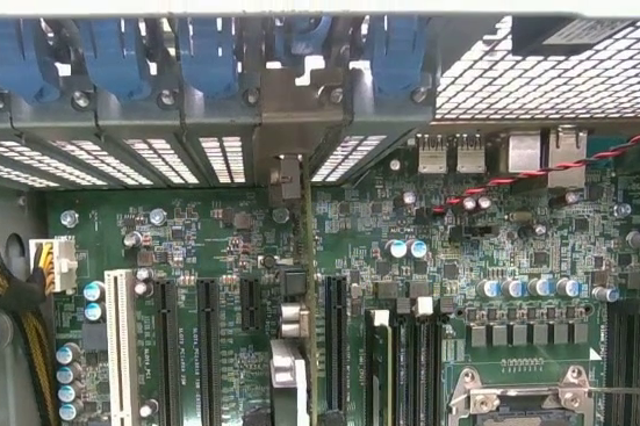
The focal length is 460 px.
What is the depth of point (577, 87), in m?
0.15
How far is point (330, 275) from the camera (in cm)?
22.3
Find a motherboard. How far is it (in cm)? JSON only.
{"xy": [462, 312], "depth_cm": 22.7}
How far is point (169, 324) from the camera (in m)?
0.22
